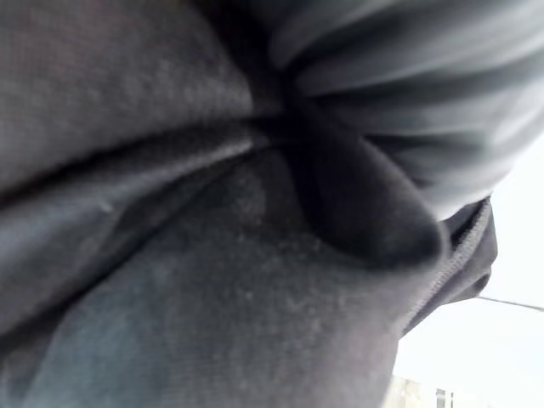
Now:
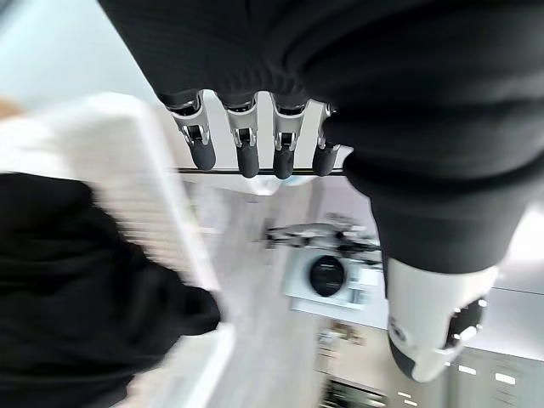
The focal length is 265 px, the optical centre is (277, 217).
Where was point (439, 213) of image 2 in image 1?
moved
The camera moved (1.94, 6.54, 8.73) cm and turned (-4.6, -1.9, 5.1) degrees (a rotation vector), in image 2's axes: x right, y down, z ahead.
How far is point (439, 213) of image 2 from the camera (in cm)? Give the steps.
Same point in image 1: it moved, so can't triangulate
Depth by eye ≈ 7.0 cm
